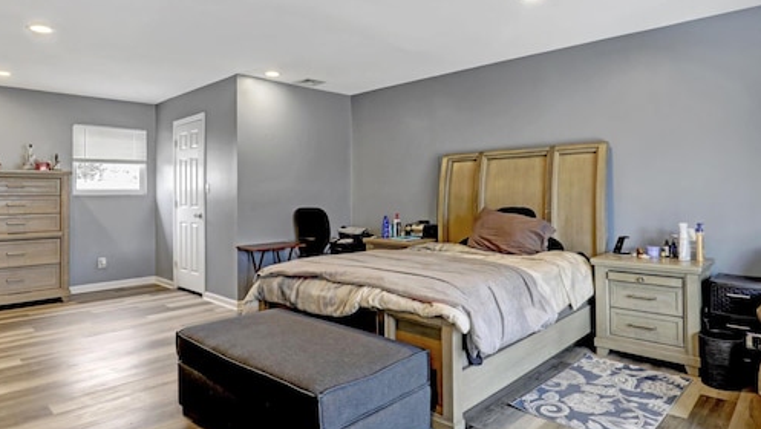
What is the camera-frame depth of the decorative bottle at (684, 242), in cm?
339.8
